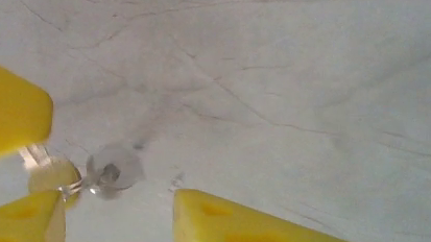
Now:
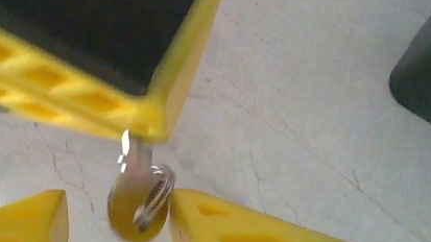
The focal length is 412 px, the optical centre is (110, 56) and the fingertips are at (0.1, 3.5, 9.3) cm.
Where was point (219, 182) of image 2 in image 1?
[169, 81]
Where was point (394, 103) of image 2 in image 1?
out of view
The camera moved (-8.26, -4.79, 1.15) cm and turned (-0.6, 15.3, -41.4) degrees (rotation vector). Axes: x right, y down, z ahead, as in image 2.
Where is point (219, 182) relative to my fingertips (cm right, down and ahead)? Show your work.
Match in image 1: (169, 81)
Lens distortion: small
Without the rotation = (169, 81) rotated by (0.6, -15.3, 41.4) degrees = (38, 72)
Disparity in x = 38 - 219 = -181 px
Pixels from centre = 38 - 110 = -72 px
Depth = (focal length * move right - pixels from centre * move ahead) / disparity = (412 * (-8.26) - (-72) * 1.15) / (-181) = (-3403.12 - (-82.8)) / (-181) = -3320.32 / (-181) = 18.3 cm
Right of the camera = (x - centre x) * depth / focal length = (219 - 110) * 18.3 / 412 = 4.8 cm
Down from the camera = (y - centre y) * depth / focal length = (182 - 56) * 18.3 / 412 = 5.6 cm
Offset = (right, down, depth) - fingertips = (4.8, 5.6, 18.3) - (0.1, 3.5, 9.3) = (4.7, 2.1, 9.0) cm
Between the fingers? no
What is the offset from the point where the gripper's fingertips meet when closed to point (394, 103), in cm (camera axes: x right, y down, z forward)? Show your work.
Match in image 1: out of view, so can't triangulate
Estimated depth ~ 17.7 cm
Right of the camera ~ 12.4 cm
Down from the camera ~ 2.1 cm
Offset = (right, down, depth) - fingertips = (12.4, 2.1, 17.7) - (0.1, 3.5, 9.3) = (12.3, -1.4, 8.4) cm
Between the fingers? no
